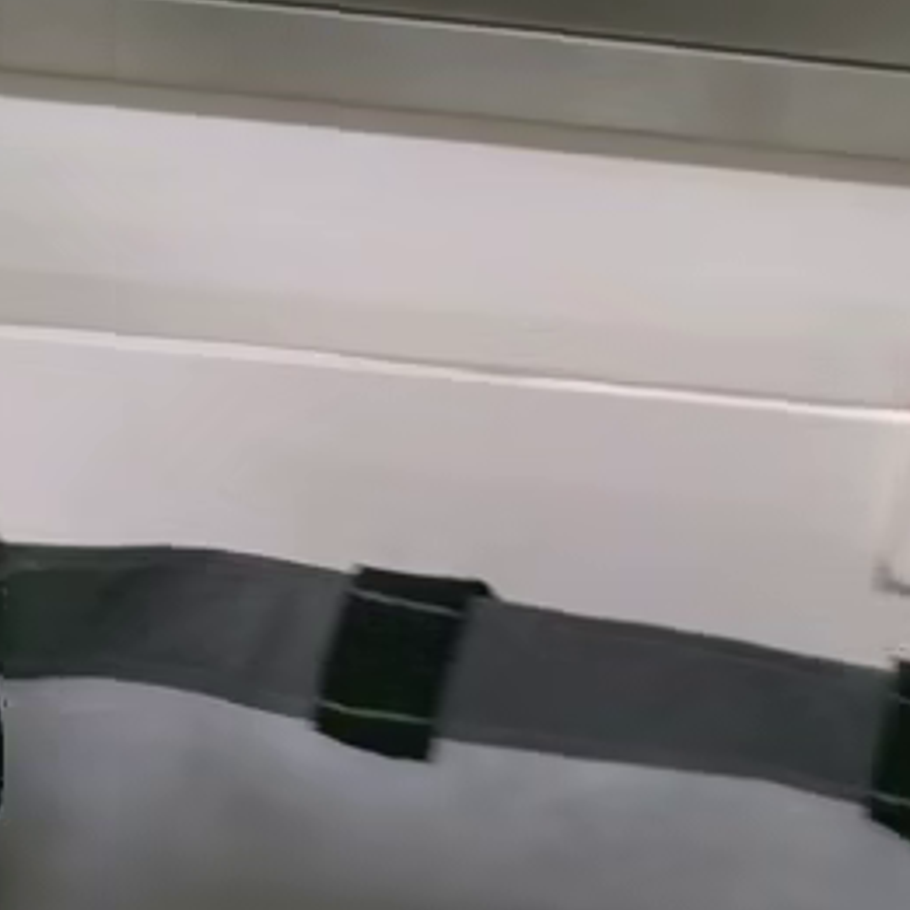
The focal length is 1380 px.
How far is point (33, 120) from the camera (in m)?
0.474
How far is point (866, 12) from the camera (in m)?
0.453
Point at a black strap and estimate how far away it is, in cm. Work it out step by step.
Location: (397, 642)
Edges: (363, 745), (424, 577)
Size in pixels = √((424 − 363)² + (745 − 577)²) = 179 px
Physical size ≈ 3.7 cm
Depth = focal length × physical size ÷ size in pixels = 1380 × 3.7 ÷ 179 = 28.5 cm
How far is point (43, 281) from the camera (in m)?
0.505
